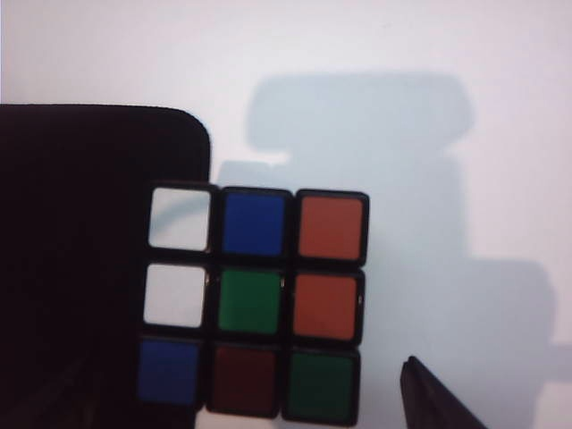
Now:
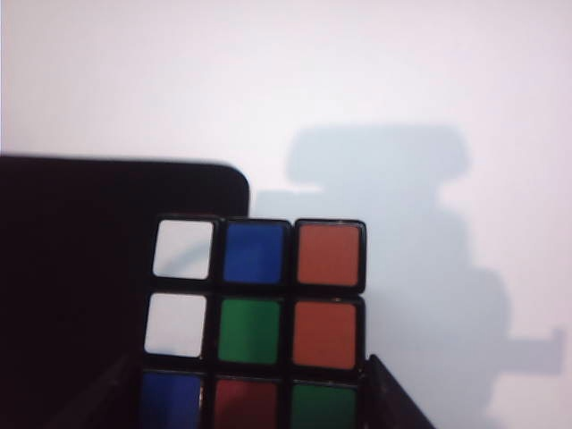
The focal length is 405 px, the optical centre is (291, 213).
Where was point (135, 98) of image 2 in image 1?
[61, 32]
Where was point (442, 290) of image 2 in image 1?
[446, 267]
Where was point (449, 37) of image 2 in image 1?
out of view
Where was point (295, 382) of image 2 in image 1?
moved
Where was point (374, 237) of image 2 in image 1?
hidden
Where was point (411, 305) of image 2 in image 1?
[408, 285]
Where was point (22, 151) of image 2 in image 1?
out of view
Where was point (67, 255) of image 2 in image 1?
out of view
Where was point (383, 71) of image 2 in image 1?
out of view
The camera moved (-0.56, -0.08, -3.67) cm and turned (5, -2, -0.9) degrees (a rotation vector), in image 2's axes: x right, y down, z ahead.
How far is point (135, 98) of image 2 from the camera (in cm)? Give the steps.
In image 1: (61, 32)
Lens distortion: small
Corrected for the turn = (61, 32) rotated by (-5, 2, 0.9) degrees = (89, 73)
Shift in x = 89 - 135 = -46 px
Pixels from centre = 89 - 291 = -202 px
Depth = (focal length * move right - pixels from centre * move ahead) / shift = (405 * (-0.56) - (-202) * (-3.67)) / (-46) = (-226.8 - 741.34) / (-46) = -968.14 / (-46) = 21.0 cm
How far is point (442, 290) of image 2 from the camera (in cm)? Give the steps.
In image 1: (446, 267)
Lens distortion: small
Corrected for the turn = (446, 267) rotated by (-5, 2, 0.9) degrees = (464, 307)
Shift in x = 464 - 442 = 22 px
Pixels from centre = 464 - 291 = 173 px
Depth = (focal length * move right - pixels from centre * move ahead) / shift = (405 * (-0.56) - 173 * (-3.67)) / 22 = (-226.8 - (-634.91)) / 22 = 408.11 / 22 = 18.6 cm
